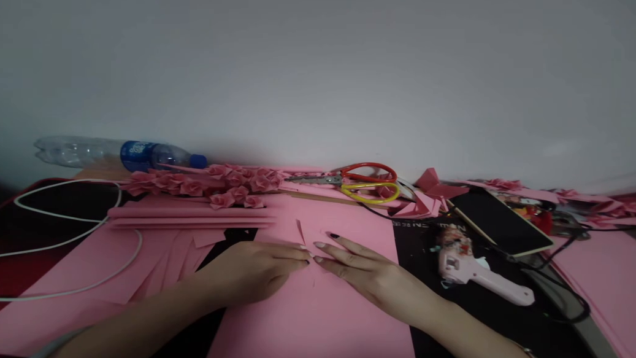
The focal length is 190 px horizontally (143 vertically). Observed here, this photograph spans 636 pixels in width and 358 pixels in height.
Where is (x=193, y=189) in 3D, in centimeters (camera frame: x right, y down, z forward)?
(-19.2, 2.2, 28.6)

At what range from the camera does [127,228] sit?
0.239m

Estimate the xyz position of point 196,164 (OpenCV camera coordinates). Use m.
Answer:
(-0.206, -0.033, 0.321)

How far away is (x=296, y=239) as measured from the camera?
275 mm

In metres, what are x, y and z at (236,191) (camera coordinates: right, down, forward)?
(-0.127, 0.027, 0.295)

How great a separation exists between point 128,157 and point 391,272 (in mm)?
423

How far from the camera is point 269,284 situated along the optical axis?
0.186 meters

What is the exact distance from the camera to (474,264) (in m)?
0.272

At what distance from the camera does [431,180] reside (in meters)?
0.388

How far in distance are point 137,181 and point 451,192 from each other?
51.8 centimetres

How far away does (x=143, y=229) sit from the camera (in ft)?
0.800

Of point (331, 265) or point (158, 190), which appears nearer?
point (331, 265)

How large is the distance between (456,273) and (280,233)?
251 mm

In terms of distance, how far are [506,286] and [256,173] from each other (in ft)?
1.337

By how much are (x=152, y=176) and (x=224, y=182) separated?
0.327ft

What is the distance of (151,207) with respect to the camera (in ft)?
0.899

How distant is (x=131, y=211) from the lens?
0.254 metres

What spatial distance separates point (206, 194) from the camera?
0.956 ft

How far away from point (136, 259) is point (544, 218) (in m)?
0.640
